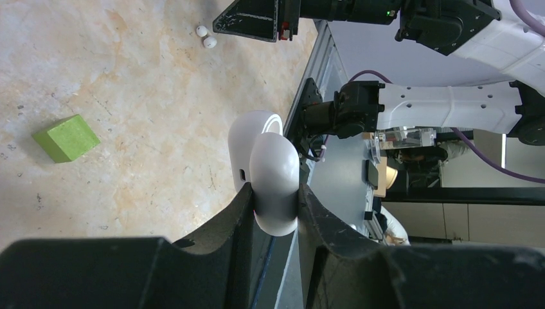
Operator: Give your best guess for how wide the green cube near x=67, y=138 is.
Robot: My estimate is 3 centimeters.
